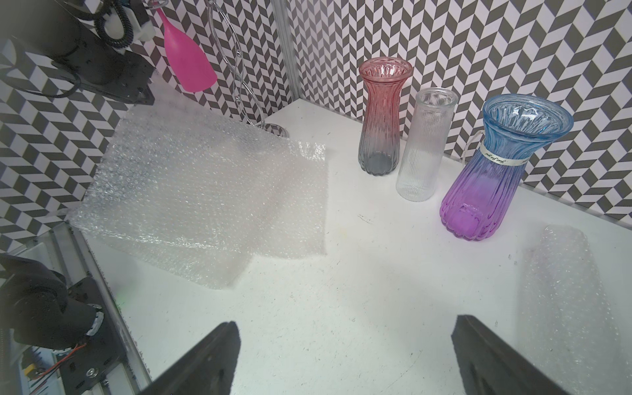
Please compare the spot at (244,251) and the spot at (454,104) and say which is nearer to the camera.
The spot at (454,104).
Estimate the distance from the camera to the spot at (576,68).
It's roughly 37.3 cm from the lens.
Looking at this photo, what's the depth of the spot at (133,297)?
I'd estimate 38.8 cm.
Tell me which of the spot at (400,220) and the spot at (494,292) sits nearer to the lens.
Looks like the spot at (494,292).
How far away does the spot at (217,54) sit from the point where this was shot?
Its depth is about 60.2 cm.
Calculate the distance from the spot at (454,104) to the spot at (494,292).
Close to 29.1 cm.
